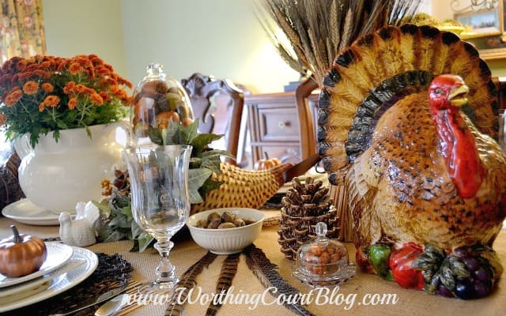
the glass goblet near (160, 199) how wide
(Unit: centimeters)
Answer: 8.0
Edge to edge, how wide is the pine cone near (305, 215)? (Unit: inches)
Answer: 3.5
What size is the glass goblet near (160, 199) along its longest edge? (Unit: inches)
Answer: 8.0
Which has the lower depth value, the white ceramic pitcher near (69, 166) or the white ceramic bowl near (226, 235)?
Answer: white ceramic bowl
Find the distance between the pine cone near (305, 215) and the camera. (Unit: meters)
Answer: 1.141
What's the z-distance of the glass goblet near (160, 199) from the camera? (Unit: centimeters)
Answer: 110.3
